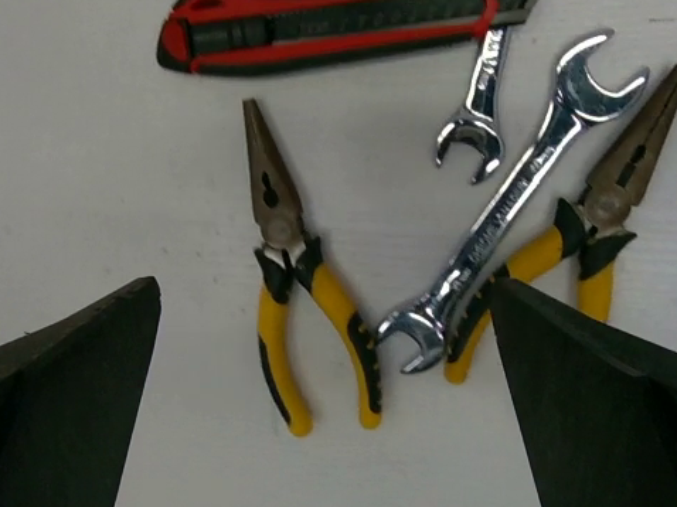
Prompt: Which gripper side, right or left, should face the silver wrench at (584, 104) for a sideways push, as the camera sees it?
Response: Right

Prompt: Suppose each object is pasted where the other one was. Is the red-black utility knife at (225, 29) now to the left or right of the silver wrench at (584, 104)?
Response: Right

